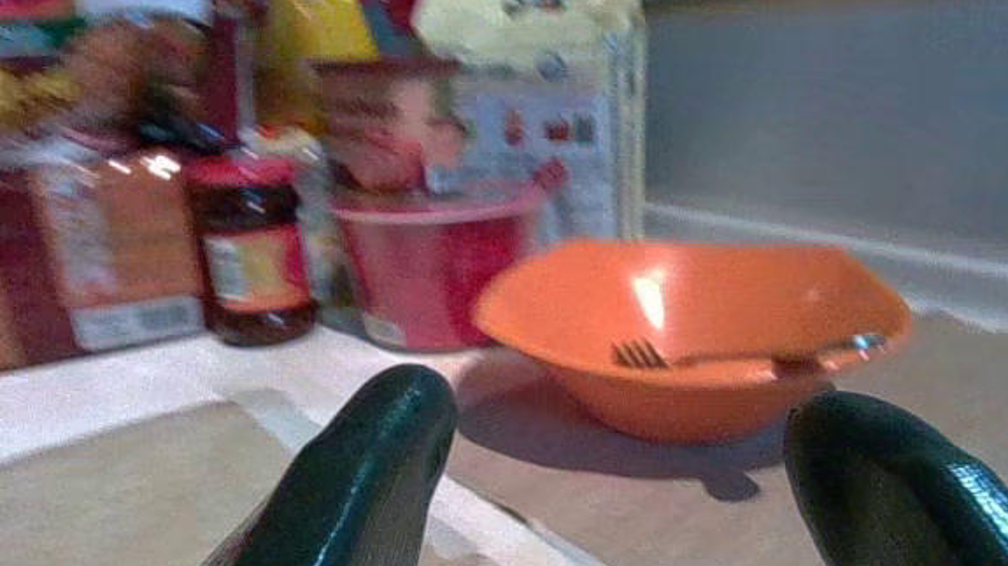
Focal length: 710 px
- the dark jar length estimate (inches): 4.3
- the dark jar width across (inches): 2.3
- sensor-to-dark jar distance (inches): 15.6
